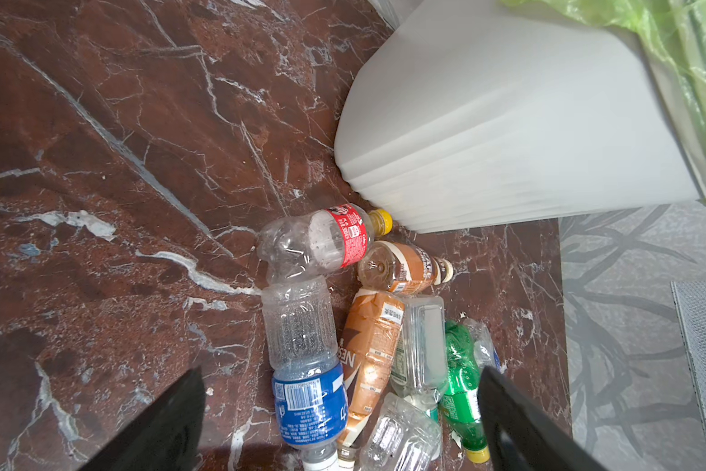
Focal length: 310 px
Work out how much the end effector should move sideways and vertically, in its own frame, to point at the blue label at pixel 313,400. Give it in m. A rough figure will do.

You'd move 0.02 metres left and 0.15 metres down.

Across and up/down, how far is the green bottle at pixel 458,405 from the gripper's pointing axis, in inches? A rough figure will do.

You'd move 6 inches right and 11 inches down.

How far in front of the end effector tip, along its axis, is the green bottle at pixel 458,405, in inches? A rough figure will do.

7 inches.

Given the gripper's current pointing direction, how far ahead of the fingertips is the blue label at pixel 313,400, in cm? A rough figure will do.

That'd be 10 centimetres.

